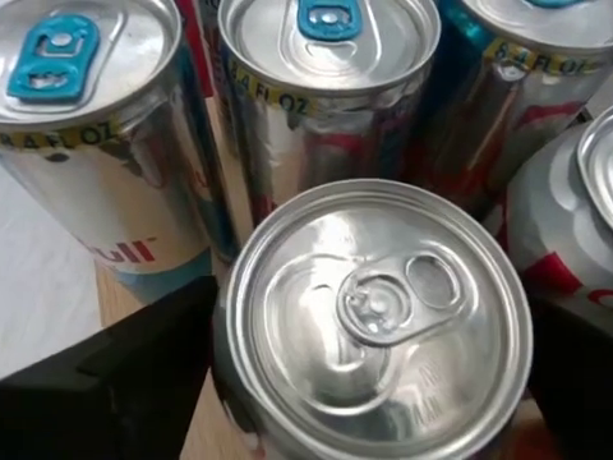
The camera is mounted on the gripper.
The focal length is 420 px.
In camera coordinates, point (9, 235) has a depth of 26.6 cm.
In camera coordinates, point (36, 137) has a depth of 8.3 cm.
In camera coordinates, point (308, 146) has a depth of 10.0 cm.
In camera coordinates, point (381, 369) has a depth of 7.3 cm.
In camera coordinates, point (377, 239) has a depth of 8.6 cm.
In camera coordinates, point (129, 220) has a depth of 11.1 cm.
